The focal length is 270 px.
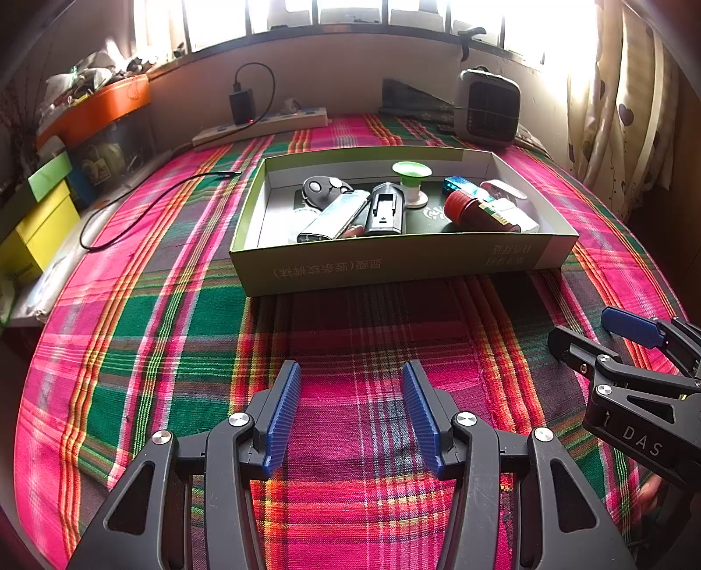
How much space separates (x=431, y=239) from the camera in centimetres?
13.7

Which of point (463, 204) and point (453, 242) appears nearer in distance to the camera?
point (453, 242)

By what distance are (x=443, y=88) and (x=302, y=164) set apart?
17.87 inches

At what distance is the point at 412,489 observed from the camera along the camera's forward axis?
9.1cm

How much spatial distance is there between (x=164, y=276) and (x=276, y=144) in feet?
0.894

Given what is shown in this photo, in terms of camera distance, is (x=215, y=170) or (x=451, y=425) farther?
(x=215, y=170)

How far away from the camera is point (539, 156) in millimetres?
376

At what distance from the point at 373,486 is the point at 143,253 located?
259 mm

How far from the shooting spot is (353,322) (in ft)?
0.481

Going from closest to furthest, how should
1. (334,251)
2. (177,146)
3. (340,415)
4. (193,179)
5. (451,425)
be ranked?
(451,425), (340,415), (334,251), (193,179), (177,146)

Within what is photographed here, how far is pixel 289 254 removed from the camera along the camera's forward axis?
135 mm

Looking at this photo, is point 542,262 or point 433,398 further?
point 542,262

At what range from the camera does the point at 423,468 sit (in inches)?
3.80

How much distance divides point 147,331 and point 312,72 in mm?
548

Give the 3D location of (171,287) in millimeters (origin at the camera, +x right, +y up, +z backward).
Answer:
(-132, 8, -169)

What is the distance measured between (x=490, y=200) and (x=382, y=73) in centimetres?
43.7

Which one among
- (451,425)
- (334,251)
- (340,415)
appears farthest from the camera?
(334,251)

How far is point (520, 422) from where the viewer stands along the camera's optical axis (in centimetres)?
10.5

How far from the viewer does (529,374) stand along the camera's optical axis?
121mm

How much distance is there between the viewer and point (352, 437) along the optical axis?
0.108m

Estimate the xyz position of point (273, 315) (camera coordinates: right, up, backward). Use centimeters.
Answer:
(-4.4, -1.0, -15.1)

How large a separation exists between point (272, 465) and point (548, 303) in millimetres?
188

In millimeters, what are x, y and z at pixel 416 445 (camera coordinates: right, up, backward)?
(29, -65, -104)
